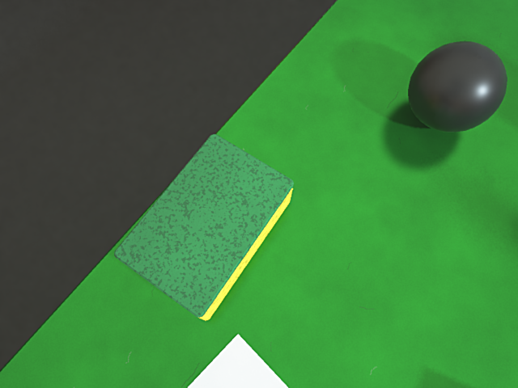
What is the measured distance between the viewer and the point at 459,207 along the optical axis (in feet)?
0.938

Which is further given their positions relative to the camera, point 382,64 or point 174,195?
point 382,64

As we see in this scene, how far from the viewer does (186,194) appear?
251mm

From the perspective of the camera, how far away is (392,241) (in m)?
0.276

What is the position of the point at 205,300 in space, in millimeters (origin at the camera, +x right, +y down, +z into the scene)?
(-32, 64, 226)

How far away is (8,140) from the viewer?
1.117 meters

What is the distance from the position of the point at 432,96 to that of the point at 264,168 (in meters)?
0.131

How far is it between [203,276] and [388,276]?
131mm

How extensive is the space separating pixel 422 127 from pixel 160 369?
0.270m

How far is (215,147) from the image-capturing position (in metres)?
0.265

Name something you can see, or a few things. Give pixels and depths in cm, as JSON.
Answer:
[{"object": "sponge", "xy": [206, 225], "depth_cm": 24.3}]

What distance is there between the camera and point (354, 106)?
1.050 feet

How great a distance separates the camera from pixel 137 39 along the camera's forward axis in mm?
1263

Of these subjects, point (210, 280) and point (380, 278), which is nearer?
point (210, 280)

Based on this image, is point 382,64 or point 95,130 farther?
point 95,130

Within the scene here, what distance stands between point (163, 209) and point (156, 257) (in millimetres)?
32

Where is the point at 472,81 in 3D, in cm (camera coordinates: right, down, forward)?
(14.4, -7.6, 25.4)

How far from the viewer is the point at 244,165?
0.851 ft
